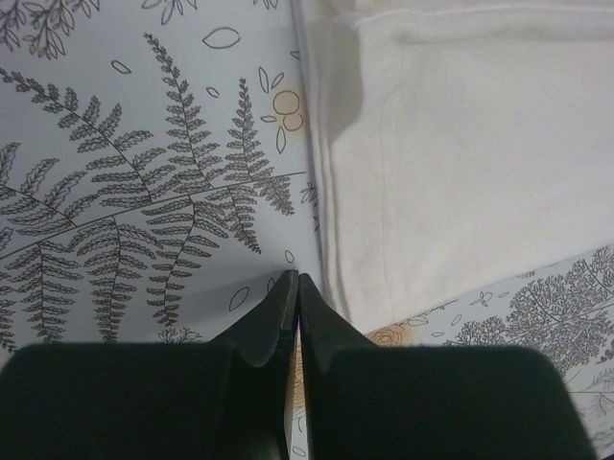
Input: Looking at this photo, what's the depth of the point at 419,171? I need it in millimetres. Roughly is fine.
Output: 145 mm
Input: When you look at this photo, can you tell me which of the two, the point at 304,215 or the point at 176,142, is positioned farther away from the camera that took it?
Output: the point at 304,215
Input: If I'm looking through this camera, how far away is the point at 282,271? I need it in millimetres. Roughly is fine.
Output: 150 mm
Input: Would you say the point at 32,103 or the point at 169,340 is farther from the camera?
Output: the point at 169,340
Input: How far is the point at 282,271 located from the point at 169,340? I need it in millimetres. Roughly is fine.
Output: 52 mm
